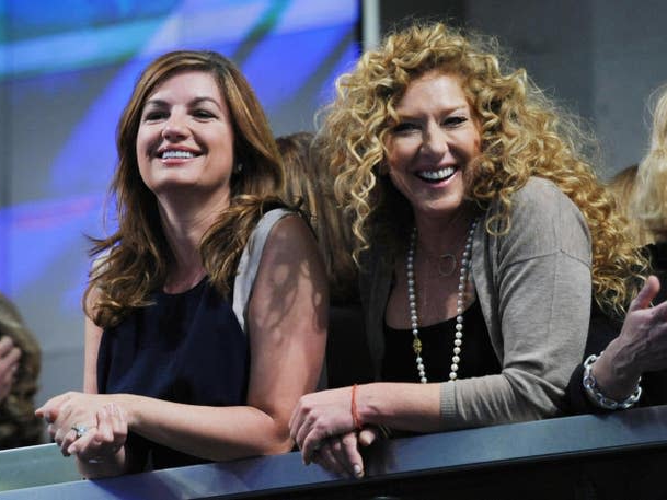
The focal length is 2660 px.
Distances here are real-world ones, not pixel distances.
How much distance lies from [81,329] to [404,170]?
563cm

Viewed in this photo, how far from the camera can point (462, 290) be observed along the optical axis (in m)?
4.98

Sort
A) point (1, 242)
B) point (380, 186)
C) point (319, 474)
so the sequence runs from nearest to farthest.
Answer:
point (319, 474)
point (380, 186)
point (1, 242)

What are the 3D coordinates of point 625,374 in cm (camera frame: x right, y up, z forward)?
(47, -20, 428)

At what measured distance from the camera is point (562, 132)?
552cm

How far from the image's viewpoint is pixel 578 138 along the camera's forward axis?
5578 millimetres

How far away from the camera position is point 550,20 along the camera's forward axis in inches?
332

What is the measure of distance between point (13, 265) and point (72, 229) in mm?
275

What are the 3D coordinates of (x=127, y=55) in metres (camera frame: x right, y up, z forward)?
(-0.83, 0.78, 10.68)

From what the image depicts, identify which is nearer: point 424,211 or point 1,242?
point 424,211

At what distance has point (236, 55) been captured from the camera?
1031 centimetres

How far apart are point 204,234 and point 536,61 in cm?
323

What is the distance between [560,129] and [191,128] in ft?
2.59

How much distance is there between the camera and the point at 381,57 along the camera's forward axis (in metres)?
5.24

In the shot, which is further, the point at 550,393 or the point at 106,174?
the point at 106,174

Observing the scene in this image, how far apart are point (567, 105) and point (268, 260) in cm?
322

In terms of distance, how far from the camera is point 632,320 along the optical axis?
420cm

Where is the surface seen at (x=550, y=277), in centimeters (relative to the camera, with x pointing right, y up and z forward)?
(38, -5, 464)

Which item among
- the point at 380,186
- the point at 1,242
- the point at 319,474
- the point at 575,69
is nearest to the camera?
the point at 319,474

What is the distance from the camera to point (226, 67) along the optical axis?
18.6 ft

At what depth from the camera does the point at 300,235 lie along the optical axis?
17.1 feet

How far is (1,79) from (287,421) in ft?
19.6

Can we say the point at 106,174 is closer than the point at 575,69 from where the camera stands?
No
